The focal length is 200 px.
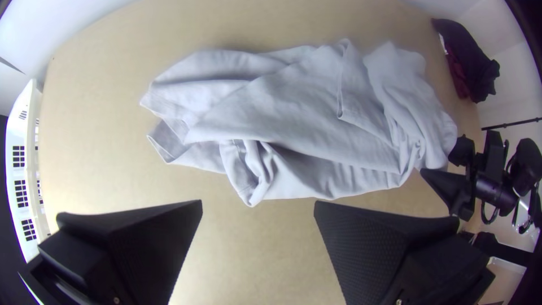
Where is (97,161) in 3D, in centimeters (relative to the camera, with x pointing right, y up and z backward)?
(-24.5, -0.9, -22.5)

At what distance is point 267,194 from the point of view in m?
0.211

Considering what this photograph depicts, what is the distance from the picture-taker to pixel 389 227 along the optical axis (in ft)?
0.161

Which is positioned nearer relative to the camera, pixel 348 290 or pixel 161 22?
pixel 348 290

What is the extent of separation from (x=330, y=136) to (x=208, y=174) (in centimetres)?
15.4

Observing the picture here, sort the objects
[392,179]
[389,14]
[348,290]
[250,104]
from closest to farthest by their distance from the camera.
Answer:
[348,290], [250,104], [392,179], [389,14]

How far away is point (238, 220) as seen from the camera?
237mm

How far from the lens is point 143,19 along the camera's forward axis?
0.784 ft

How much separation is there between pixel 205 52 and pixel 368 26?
12.27 inches

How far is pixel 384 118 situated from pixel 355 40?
0.155 metres

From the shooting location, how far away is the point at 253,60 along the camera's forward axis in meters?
0.229

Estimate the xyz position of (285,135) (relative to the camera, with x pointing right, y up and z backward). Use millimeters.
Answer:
(29, 21, -201)

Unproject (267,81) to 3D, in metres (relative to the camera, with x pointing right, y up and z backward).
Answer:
(0.011, 0.085, -0.212)

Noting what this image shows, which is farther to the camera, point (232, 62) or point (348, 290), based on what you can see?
point (232, 62)

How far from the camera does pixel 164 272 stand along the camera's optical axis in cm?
6.4

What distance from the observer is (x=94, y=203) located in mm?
221

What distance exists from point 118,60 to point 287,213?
0.355 m

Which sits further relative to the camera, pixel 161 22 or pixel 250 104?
pixel 161 22

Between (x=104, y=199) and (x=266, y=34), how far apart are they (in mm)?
351

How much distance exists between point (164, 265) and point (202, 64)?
0.224 m

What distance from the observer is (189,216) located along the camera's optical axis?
3.58 inches

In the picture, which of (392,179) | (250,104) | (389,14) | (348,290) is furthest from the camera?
(389,14)

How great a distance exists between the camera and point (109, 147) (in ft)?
0.747
